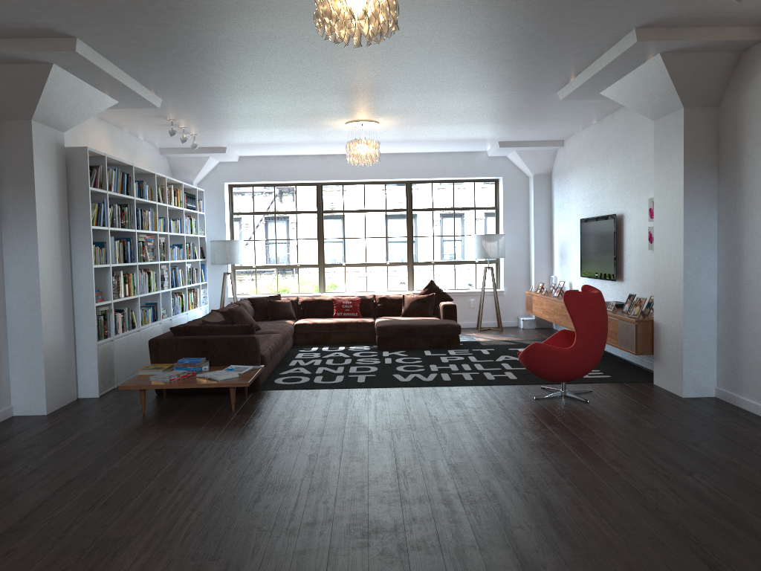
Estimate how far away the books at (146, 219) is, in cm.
816.3
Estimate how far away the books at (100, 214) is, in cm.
670.7
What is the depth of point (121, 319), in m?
7.262
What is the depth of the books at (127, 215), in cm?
749.5
